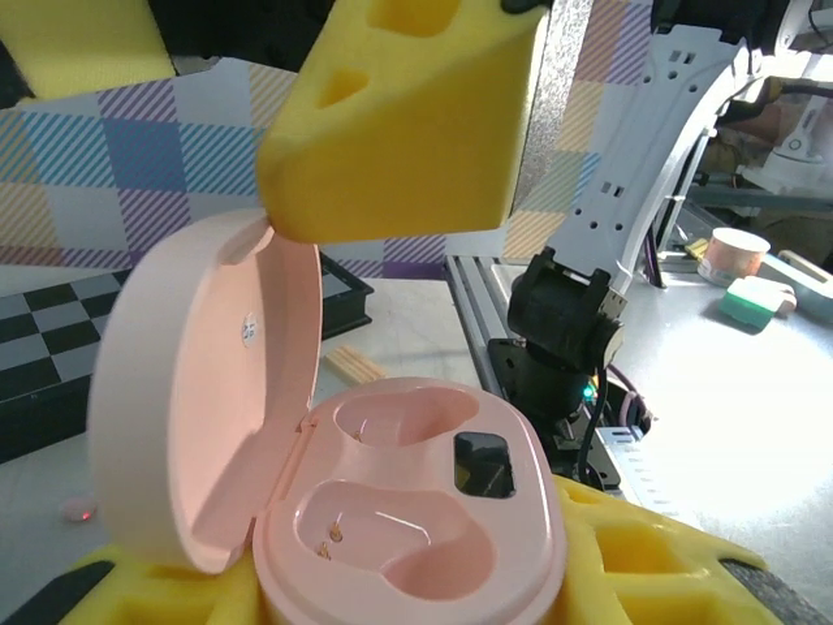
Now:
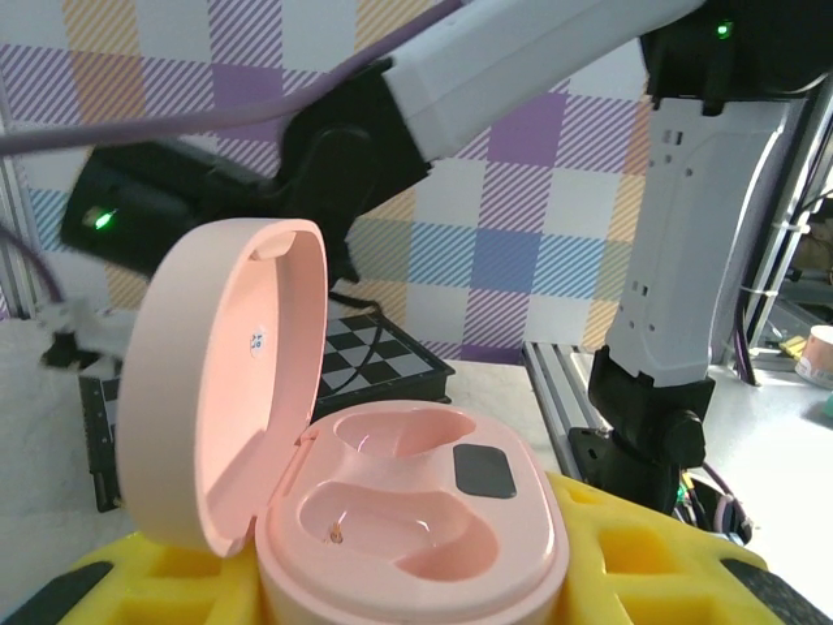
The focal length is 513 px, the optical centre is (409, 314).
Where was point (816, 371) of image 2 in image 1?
[715, 271]
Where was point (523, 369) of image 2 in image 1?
[445, 283]
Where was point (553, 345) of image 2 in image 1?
[475, 258]
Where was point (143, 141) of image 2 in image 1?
moved
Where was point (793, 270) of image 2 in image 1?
[701, 174]
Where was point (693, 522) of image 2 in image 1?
[601, 422]
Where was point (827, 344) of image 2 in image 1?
[726, 245]
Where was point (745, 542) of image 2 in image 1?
[644, 432]
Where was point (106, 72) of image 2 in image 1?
out of view
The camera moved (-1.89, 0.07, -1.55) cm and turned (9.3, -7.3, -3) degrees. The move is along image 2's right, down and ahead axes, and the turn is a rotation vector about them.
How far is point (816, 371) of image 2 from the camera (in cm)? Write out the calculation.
In image 1: (715, 271)
Lens distortion: small
Corrected for the turn = (715, 271) rotated by (-9.3, 7.3, 3) degrees = (812, 374)
Disparity in x = 812 − 816 = -4 px, too small to triangulate
Depth ≈ 69.2 cm
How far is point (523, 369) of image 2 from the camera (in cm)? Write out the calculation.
In image 1: (445, 283)
Lens distortion: small
Corrected for the turn = (445, 283) rotated by (-9.3, 7.3, 3) degrees = (511, 370)
Disparity in x = 511 − 523 = -12 px
Pixels from centre = 511 − 409 = 102 px
Depth = (focal length × move right − pixels from centre × move ahead) ÷ disparity = (513 × (-1.89) − 102 × (-1.55)) ÷ (-12) = (-969.57 − (-158.1)) ÷ (-12) = -811.47 ÷ (-12) = 67.6 cm
